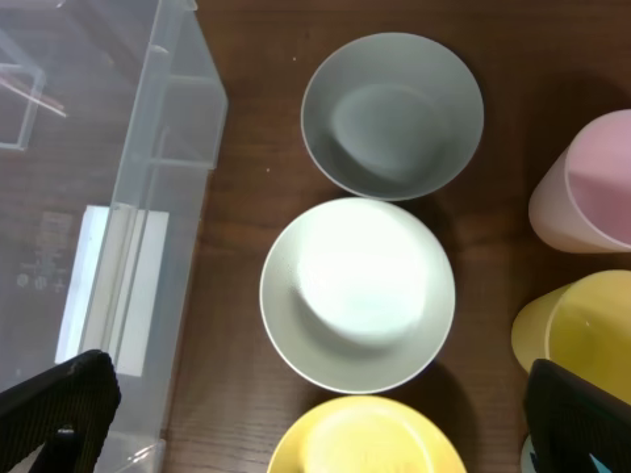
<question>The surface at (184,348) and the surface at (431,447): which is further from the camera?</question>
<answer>The surface at (184,348)</answer>
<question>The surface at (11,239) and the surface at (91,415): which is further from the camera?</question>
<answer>The surface at (11,239)</answer>
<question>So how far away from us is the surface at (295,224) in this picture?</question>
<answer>Around 27.2 cm</answer>
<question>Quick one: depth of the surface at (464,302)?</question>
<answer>Around 29.7 cm</answer>
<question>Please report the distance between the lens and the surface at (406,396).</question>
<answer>Around 29.1 cm</answer>
